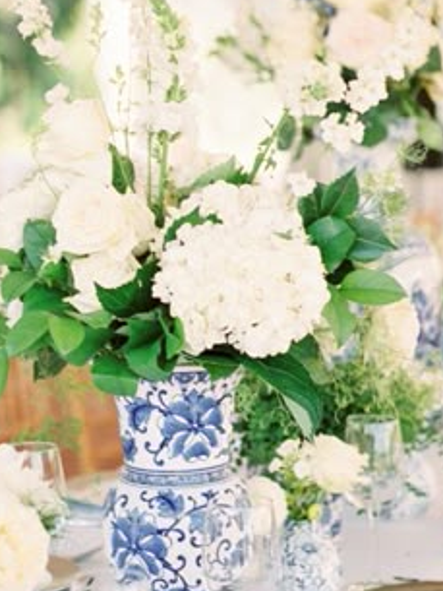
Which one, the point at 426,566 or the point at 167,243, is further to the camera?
the point at 426,566

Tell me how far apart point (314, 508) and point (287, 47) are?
0.93m

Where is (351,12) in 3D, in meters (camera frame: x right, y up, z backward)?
(0.20, 0.44, -2.63)

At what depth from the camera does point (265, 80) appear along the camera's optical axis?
9.25 ft

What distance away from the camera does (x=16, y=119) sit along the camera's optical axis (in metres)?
19.2

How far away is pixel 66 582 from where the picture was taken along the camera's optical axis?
214cm

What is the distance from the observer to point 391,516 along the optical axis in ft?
8.19

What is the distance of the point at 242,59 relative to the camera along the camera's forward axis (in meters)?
2.94

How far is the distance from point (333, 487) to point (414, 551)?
36 centimetres

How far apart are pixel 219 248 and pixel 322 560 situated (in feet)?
1.62

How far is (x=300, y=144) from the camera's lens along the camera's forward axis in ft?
9.70

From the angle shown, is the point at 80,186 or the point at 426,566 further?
the point at 426,566

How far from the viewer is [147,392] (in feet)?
6.21

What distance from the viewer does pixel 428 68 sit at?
2854 millimetres

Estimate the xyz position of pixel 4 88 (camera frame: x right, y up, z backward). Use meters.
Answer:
(-2.47, 2.36, -19.17)

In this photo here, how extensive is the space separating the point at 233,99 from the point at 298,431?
44.1 feet

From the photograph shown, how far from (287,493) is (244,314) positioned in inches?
14.9

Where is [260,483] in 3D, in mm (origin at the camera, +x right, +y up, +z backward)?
(43, -209, -1900)

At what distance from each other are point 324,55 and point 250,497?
1051 millimetres

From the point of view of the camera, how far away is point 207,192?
1.76 m

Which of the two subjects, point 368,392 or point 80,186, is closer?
point 80,186
